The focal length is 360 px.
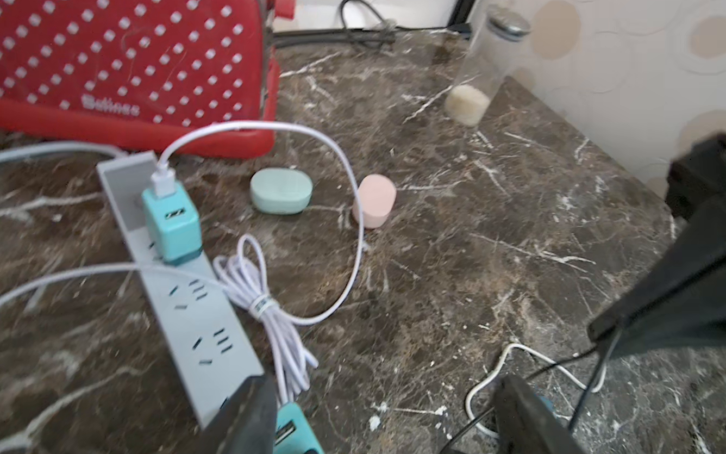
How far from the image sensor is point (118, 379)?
26.5 centimetres

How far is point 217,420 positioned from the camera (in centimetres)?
8.3

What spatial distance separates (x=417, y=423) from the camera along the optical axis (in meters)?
0.30

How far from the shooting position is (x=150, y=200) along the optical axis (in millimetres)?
258

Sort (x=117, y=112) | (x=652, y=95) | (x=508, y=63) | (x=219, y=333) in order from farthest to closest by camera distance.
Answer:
(x=652, y=95)
(x=508, y=63)
(x=117, y=112)
(x=219, y=333)

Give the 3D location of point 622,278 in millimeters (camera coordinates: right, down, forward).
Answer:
(327, 59, 450)

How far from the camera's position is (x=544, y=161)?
0.56m

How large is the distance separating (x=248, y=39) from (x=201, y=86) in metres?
0.06

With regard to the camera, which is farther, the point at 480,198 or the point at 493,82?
the point at 493,82

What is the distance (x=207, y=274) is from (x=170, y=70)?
0.17 metres

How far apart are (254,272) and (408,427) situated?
166mm

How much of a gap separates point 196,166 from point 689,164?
39.5 centimetres

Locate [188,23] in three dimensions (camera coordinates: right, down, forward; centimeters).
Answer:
(-13.8, -15.1, 28.2)

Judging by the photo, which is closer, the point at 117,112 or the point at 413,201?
the point at 117,112

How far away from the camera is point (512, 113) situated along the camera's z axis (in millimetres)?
623

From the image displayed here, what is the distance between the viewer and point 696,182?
0.17 meters

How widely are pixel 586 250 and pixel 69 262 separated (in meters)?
0.54

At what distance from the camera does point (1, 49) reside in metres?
0.29

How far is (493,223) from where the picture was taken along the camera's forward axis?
44.7cm

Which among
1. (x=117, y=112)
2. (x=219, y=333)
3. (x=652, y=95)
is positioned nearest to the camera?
(x=219, y=333)

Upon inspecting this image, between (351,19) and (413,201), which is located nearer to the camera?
(413,201)

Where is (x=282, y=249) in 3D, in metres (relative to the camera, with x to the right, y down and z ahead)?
(-0.075, 0.018, 0.353)

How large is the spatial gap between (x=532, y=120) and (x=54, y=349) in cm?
68.0
